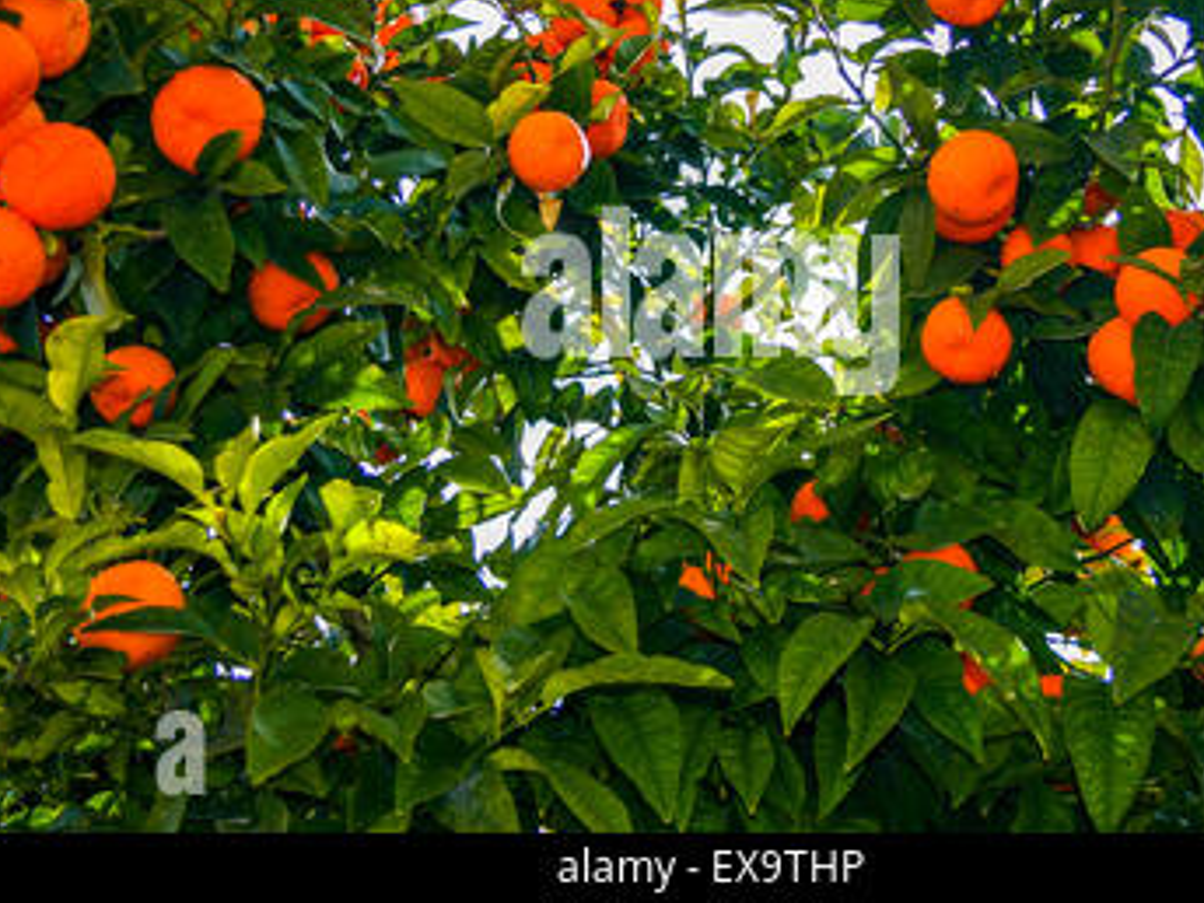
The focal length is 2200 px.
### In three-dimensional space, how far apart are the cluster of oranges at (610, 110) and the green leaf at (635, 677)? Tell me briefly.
Around 0.56 m, point to point.

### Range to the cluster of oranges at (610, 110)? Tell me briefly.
About 1.52 m from the camera.

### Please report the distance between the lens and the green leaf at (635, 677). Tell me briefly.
The green leaf at (635, 677) sits about 1.07 m away.

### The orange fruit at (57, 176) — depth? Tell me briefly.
1.29 m, roughly.

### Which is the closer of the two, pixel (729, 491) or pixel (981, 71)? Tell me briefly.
The closer one is pixel (729, 491).

